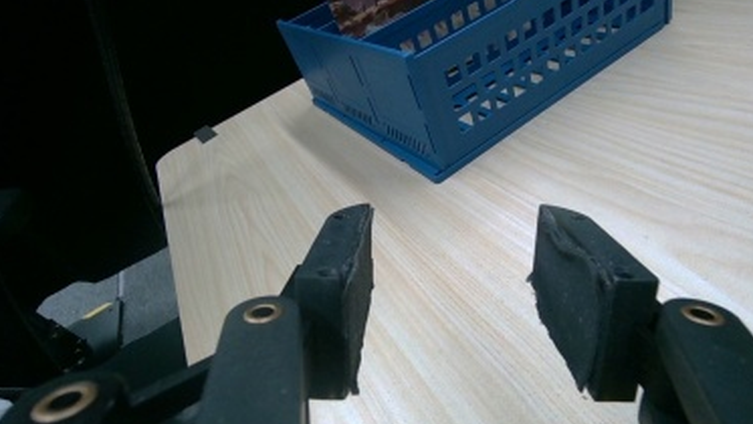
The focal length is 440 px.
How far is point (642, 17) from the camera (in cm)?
36.3
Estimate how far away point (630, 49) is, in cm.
37.0
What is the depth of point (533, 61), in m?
0.319
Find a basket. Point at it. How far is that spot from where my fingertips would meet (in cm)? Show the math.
Where the fingertips would meet: pixel (449, 235), depth ~ 11.2 cm
Basket: pixel (441, 83), depth ~ 28.3 cm
Ahead = object depth - fingertip depth = 28.3 - 11.2 = 17.1 cm
Right of the fingertips ~ 0.8 cm
Down from the fingertips ~ -8.7 cm
Distance = sqrt(ahead**2 + right**2 + down**2) = sqrt(17.1**2 + 0.8**2 + (-8.7)**2) = 19.2 cm
